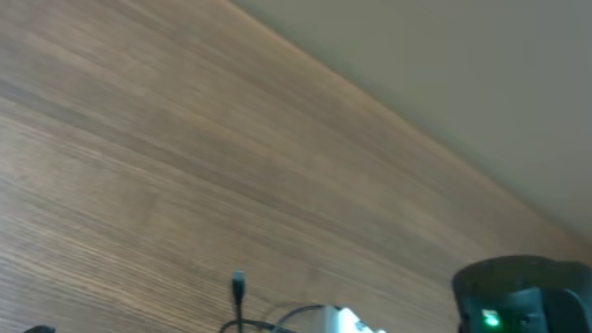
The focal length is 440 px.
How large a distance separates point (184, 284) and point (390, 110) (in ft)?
1.307

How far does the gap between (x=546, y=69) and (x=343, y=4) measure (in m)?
0.264

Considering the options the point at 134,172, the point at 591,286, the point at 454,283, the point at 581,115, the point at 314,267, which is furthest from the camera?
the point at 581,115

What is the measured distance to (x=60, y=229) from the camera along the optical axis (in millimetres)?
312

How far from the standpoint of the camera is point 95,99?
376 mm

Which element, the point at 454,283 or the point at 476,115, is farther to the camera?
the point at 476,115

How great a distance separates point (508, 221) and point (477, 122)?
0.166 metres

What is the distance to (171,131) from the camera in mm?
406

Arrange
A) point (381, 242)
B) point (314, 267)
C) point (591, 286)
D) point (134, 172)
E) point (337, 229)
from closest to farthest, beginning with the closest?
point (591, 286) → point (134, 172) → point (314, 267) → point (337, 229) → point (381, 242)

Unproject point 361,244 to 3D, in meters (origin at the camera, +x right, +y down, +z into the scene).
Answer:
(0.071, 0.086, 0.482)

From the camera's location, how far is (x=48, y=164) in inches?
12.93

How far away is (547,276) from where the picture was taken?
0.224 meters

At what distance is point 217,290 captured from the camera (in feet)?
1.187

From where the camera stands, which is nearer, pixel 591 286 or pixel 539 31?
pixel 591 286

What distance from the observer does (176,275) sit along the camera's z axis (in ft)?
1.139

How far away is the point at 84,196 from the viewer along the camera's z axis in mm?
333

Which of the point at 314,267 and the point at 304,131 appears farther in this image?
the point at 304,131

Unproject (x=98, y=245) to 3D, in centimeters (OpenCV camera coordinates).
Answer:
(-15.0, 6.0, 32.2)

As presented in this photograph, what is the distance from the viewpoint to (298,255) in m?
0.426

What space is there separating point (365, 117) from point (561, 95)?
0.831ft

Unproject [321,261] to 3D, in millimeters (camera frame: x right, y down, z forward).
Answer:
(25, 97, 439)

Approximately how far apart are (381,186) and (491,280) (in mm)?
310

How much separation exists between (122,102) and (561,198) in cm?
70.7
